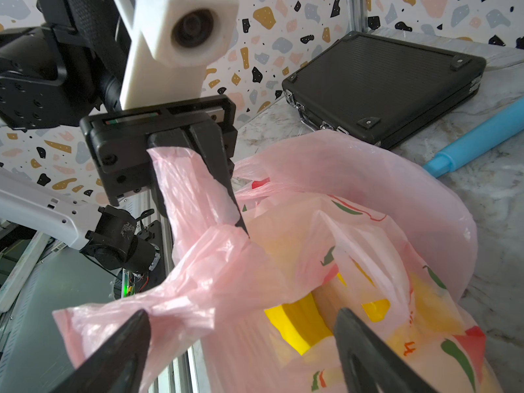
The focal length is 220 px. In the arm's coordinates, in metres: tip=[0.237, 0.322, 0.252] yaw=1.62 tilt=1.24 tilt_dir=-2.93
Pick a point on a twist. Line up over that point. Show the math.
Twist: at (223, 261)
Where the gripper would land: (329, 376)
Gap right in the image: about -0.001 m
Gap up in the image: about 0.016 m
Image right, in the arm's axes = (cos(yaw), sin(yaw)) = (cos(1.62), sin(1.62)) = (-0.049, 0.999)
Image up, in the arm's axes = (-sin(yaw), cos(yaw)) = (-0.999, -0.049)
Move = gap right * image right + gap up * image up = -0.001 * (-0.049, 0.999) + 0.016 * (-0.999, -0.049) = (-0.016, -0.002) m
New position = tip + move = (0.237, 0.322) + (-0.016, -0.002) = (0.221, 0.320) m
Distance to move = sqrt((-0.016)^2 + (-0.002)^2) = 0.016 m
Lined up to begin with (within 0.02 m)? 0.016 < 0.02, so yes
